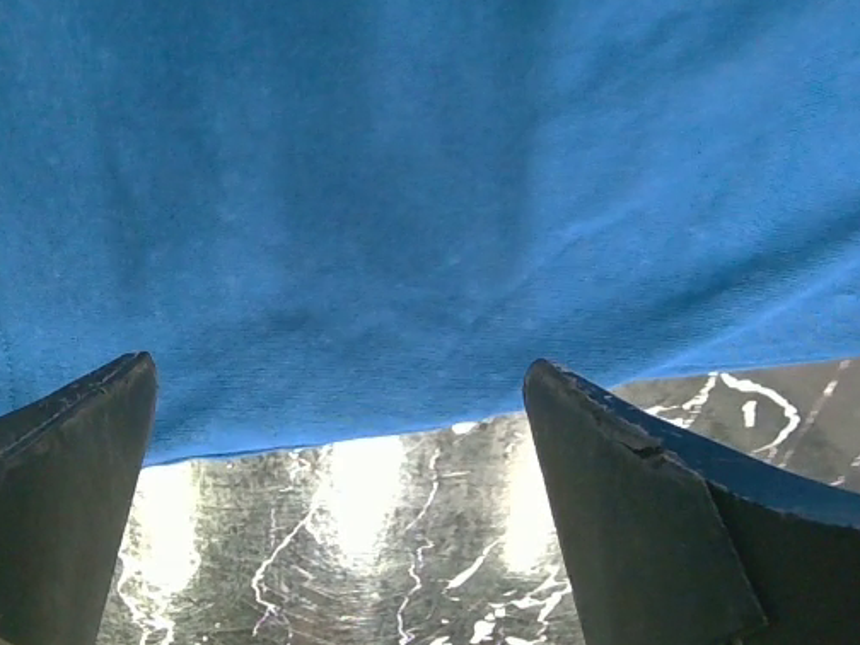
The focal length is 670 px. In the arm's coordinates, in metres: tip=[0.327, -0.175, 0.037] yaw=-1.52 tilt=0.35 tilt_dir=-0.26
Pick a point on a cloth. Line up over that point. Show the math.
Cloth: at (352, 145)
Spot straight below the gripper: (331, 317)
Gap right in the picture ~ 0.004 m
Gap up in the picture ~ 0.046 m
Picture right, in the arm's axes = (cos(yaw), sin(yaw)) = (cos(-1.52), sin(-1.52)) = (0.051, -0.999)
Picture up, in the arm's axes = (-sin(yaw), cos(yaw)) = (0.999, 0.051)
Move = gap right * picture right + gap up * picture up = 0.004 * (0.051, -0.999) + 0.046 * (0.999, 0.051) = (0.046, -0.002) m
New position = tip + move = (0.327, -0.175) + (0.046, -0.002) = (0.373, -0.177) m
Distance to move = sqrt(0.046**2 + (-0.002)**2) = 0.046 m
Lined up to begin with (within 0.02 m)? 0.046 >= 0.02, so no
